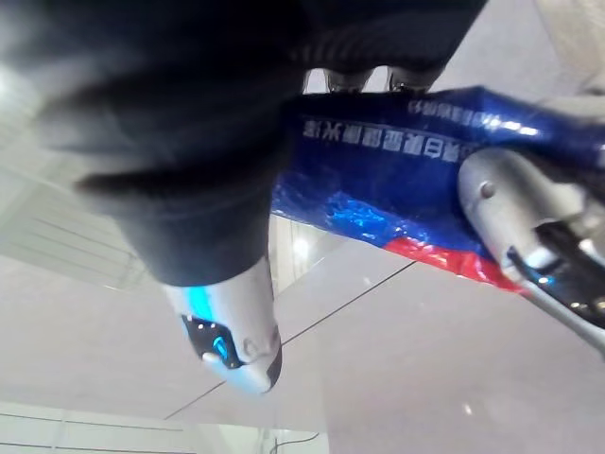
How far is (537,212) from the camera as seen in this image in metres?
0.068

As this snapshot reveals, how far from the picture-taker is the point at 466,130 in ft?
0.296

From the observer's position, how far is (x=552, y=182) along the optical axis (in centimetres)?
6.9

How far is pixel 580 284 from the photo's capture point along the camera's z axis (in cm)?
6.4

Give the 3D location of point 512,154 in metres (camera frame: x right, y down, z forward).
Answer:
(0.061, -0.023, 0.079)

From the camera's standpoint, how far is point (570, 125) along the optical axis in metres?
0.081

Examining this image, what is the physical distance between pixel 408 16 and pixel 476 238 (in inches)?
2.69

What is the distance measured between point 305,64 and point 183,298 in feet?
0.210

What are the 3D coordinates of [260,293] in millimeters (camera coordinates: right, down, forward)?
(-10, 17, 83)

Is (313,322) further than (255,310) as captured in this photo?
Yes

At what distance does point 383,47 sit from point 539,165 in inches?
1.99

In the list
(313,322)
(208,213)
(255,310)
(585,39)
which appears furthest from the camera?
(313,322)

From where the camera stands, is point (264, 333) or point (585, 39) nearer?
point (264, 333)

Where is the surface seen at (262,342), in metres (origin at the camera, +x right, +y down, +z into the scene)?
(-0.010, 0.034, 0.090)

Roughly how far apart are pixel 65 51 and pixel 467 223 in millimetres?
107

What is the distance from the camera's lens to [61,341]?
0.557 m

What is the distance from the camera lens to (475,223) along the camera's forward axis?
0.281ft

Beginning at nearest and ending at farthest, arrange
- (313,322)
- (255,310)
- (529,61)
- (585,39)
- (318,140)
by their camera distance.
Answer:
(255,310), (318,140), (585,39), (529,61), (313,322)

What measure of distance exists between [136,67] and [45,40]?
0.043 feet

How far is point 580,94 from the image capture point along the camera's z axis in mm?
285

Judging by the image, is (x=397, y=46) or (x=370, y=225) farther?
(x=370, y=225)

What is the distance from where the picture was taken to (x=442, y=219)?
0.096m

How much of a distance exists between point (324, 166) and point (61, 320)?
2.017 ft
